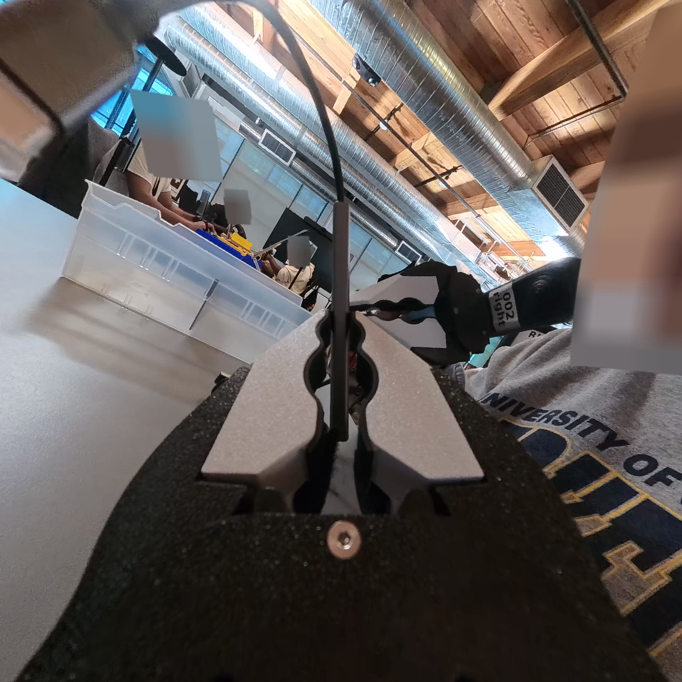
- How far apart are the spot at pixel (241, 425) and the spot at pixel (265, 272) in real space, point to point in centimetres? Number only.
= 300.3
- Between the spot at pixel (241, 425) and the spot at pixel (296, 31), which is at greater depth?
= spot at pixel (296, 31)
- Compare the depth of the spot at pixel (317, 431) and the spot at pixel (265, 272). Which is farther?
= spot at pixel (265, 272)
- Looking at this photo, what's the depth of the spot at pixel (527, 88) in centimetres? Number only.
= 225.1
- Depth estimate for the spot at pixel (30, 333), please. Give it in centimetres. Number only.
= 20.1
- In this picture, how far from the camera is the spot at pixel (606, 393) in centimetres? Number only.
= 25.7
